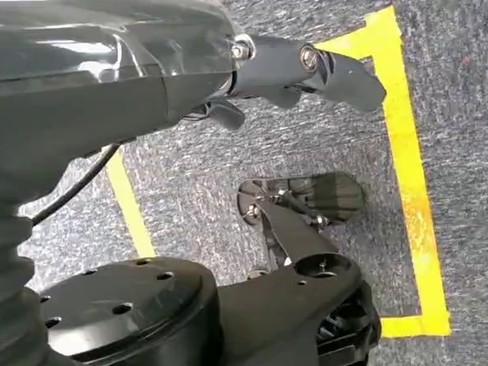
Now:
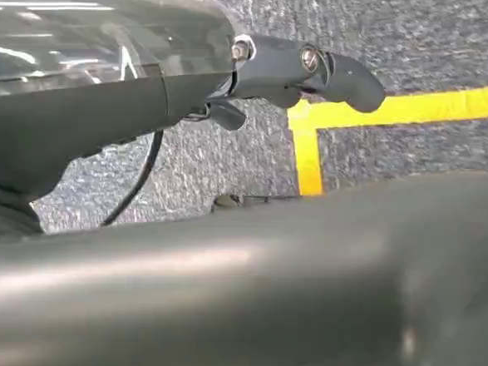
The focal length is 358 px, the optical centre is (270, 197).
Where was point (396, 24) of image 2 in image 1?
out of view
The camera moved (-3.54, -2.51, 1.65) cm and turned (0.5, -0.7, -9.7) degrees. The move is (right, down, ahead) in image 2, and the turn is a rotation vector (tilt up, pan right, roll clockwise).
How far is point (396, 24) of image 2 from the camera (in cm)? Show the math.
Match in image 1: out of view, so can't triangulate
Estimated depth ≈ 28.2 cm
